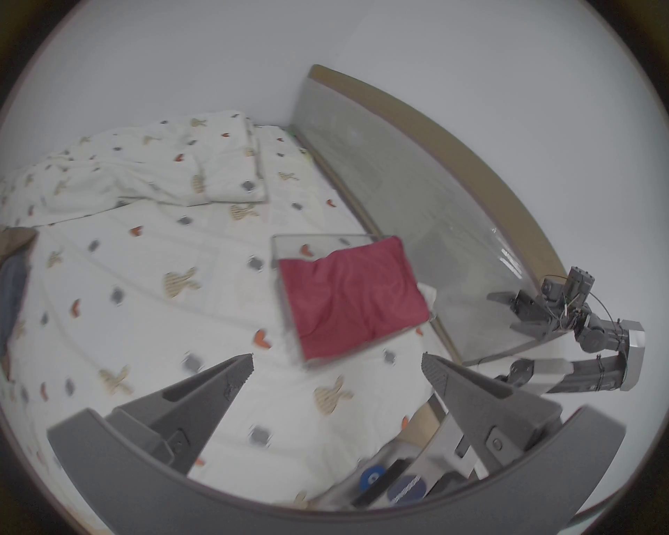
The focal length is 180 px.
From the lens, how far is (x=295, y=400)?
30.2cm

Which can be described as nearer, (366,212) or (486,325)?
(486,325)

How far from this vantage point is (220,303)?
0.338 metres

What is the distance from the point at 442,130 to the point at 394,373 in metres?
0.727

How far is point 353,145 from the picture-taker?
23.88 inches

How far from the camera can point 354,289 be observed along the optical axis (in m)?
0.389

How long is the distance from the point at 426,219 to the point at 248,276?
0.498m

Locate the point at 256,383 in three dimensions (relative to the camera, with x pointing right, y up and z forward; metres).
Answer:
(-0.146, -0.217, 0.291)

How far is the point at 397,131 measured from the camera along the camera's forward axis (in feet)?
1.541

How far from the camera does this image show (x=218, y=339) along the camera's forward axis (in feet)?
0.996

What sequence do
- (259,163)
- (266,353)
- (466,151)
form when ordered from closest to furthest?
1. (266,353)
2. (466,151)
3. (259,163)

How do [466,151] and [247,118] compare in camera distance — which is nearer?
[466,151]

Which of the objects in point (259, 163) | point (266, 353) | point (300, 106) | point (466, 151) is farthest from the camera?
point (300, 106)

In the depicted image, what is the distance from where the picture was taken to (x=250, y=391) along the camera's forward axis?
0.915ft

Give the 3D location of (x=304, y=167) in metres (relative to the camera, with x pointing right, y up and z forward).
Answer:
(-0.132, 0.451, 0.738)

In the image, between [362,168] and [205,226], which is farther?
[362,168]

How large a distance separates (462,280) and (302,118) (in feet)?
3.480

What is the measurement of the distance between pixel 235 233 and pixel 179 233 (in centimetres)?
14.7

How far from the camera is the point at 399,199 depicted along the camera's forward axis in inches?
20.87

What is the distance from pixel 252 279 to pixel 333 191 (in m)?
0.517

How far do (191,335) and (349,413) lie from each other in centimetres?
36.0

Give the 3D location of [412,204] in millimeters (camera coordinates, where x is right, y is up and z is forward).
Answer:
(235, 193, 502)

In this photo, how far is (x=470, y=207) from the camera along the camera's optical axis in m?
0.378
